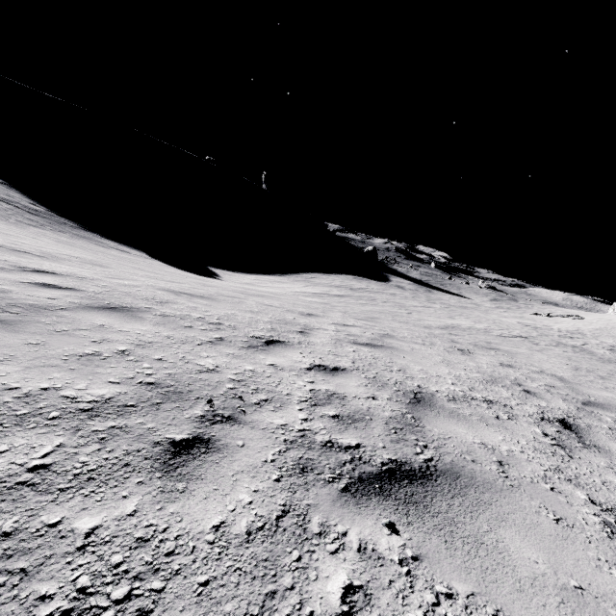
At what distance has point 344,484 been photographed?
1.84 meters

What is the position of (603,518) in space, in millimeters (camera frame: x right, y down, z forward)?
(2119, 1506, 2205)

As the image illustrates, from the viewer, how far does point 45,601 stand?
3.22 ft

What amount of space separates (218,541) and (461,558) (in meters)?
1.21

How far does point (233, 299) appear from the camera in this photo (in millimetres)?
7605

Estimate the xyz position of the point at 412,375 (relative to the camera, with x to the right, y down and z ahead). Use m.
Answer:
(1.57, 1.02, 4.62)

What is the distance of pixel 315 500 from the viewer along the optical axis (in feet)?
5.56

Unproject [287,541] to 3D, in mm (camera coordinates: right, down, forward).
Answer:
(-94, 1064, 1404)

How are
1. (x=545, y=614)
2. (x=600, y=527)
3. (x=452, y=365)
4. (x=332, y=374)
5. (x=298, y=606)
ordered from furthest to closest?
(x=452, y=365) > (x=332, y=374) > (x=600, y=527) > (x=545, y=614) > (x=298, y=606)

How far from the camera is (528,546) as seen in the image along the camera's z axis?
1.75 m

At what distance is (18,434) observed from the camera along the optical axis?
1599 mm

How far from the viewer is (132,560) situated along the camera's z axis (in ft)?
3.82

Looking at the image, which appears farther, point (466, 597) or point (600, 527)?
point (600, 527)

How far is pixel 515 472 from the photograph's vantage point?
2.54 meters

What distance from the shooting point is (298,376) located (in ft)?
11.3

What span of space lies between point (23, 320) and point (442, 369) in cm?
583

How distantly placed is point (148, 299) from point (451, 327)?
1265cm

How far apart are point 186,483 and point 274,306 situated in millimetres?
6821

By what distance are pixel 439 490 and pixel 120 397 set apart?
2.27 m

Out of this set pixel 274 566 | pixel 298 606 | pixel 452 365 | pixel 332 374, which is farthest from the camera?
pixel 452 365

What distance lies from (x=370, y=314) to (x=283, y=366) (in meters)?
10.4

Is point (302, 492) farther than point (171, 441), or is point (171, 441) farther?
point (171, 441)
